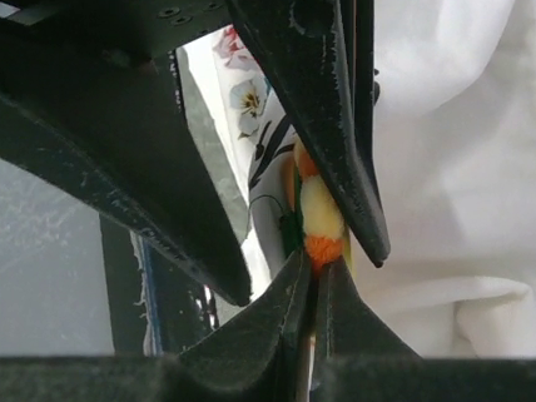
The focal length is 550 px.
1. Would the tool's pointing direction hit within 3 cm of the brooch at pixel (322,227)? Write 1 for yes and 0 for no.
1
